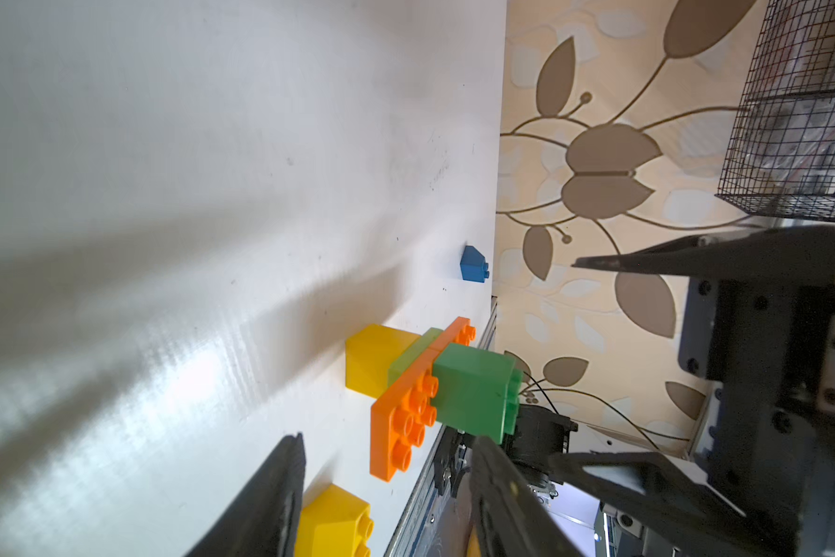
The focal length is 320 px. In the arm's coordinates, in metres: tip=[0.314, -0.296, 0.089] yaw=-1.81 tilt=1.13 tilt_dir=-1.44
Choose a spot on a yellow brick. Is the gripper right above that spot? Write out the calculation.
Yellow brick: at (334, 522)
Where the gripper would land: (232, 396)
Error right in the image ≈ 0.044 m
Error up in the image ≈ -0.086 m
Image right, in the arm's axes = (cos(yaw), sin(yaw)) = (cos(-1.81), sin(-1.81)) = (-0.237, -0.972)
Image up, in the arm's axes = (-sin(yaw), cos(yaw)) = (0.972, -0.237)
Move = error right × image right + error up × image up = 0.044 × (-0.237, -0.972) + (-0.086) × (0.972, -0.237) = (-0.094, -0.022) m
Goal = tip + move = (0.314, -0.296) + (-0.094, -0.022) = (0.220, -0.318) m
Distance to move = √((-0.094)² + (-0.022)²) = 0.097 m
Lined up (within 0.02 m)? 0.097 ≥ 0.02, so no
